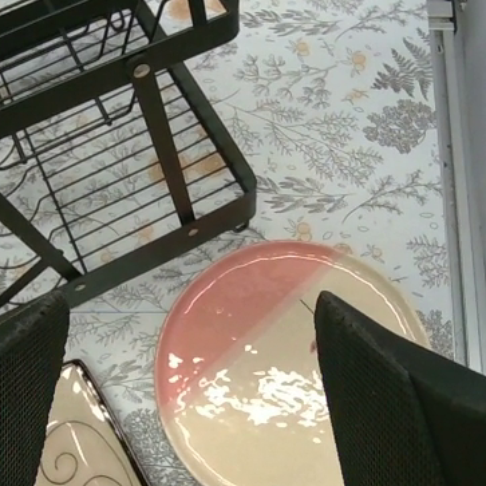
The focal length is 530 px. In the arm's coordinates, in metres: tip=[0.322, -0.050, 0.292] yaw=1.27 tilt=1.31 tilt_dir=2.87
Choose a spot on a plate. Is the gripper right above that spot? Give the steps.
Plate: pixel (243, 410)
Spot straight below the gripper: (231, 415)
Gap right in the picture ≈ 0.008 m
Gap up in the picture ≈ 0.004 m
Picture right, in the arm's axes = (cos(yaw), sin(yaw)) = (cos(1.27), sin(1.27)) = (0.296, 0.955)
Picture up, in the arm's axes = (-sin(yaw), cos(yaw)) = (-0.955, 0.296)
Move = gap right × picture right + gap up × picture up = 0.008 × (0.296, 0.955) + 0.004 × (-0.955, 0.296) = (-0.001, 0.009) m
Goal = tip + move = (0.322, -0.050) + (-0.001, 0.009) = (0.321, -0.041) m
Length of the move = √((-0.001)² + 0.009²) = 0.009 m
Lined up (within 0.02 m)? 0.009 < 0.02, so yes
